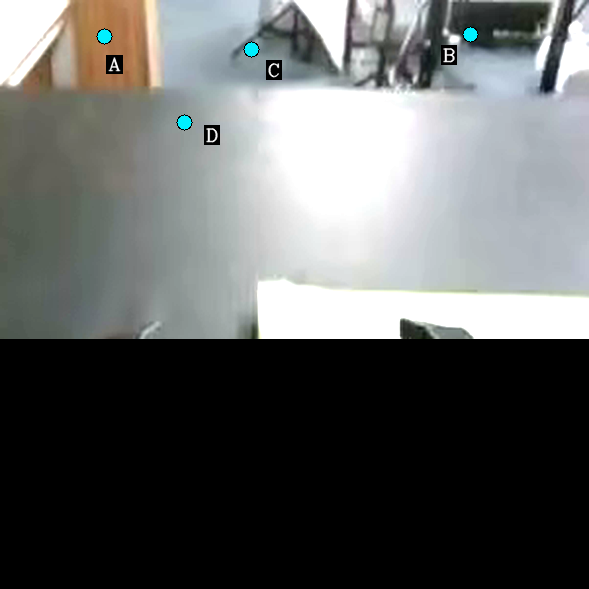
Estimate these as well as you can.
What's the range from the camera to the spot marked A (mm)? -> ~1091 mm
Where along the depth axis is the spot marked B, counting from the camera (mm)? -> ~3945 mm
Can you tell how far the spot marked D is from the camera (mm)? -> ~497 mm
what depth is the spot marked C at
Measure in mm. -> ~3553 mm
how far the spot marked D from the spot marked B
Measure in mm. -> ~3712 mm
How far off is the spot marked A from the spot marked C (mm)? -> ~2500 mm
